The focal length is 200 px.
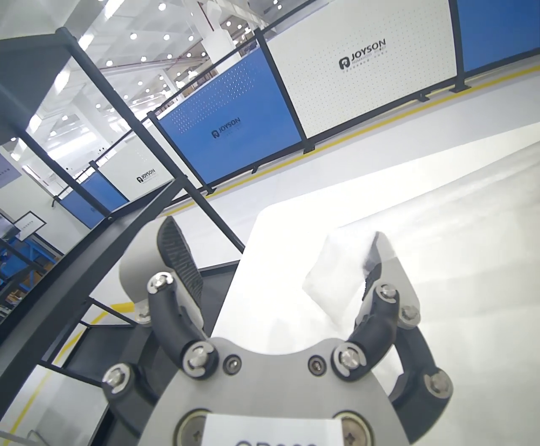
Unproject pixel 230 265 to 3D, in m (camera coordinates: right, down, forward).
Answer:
(-0.155, 0.147, 0.704)

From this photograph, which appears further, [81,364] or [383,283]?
[81,364]

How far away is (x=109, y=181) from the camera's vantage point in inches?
112.11

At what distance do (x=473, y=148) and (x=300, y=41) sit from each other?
1.983 m

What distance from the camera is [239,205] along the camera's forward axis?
2.048m

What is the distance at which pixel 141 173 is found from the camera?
2.714 metres

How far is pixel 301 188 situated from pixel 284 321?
1533 mm

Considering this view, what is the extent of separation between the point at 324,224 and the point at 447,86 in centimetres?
235.8

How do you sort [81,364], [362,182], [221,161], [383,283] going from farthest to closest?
[221,161] > [81,364] > [362,182] > [383,283]

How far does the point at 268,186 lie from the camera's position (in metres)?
2.035

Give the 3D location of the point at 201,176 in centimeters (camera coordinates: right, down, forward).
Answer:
(-97.6, -62.2, 263.8)

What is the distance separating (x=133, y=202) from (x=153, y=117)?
2.210 metres

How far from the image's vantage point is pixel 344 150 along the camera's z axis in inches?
73.37

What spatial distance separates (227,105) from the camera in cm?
206.2

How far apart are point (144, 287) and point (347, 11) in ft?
7.503

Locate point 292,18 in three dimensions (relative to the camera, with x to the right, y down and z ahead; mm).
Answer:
(148, -1789, 1649)

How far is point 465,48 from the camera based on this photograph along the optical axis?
1462mm

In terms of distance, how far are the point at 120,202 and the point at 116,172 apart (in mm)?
544

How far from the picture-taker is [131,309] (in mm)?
1522

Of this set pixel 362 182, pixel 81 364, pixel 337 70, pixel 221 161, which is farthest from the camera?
pixel 221 161

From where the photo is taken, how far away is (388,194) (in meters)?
0.313

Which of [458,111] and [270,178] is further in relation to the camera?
[270,178]
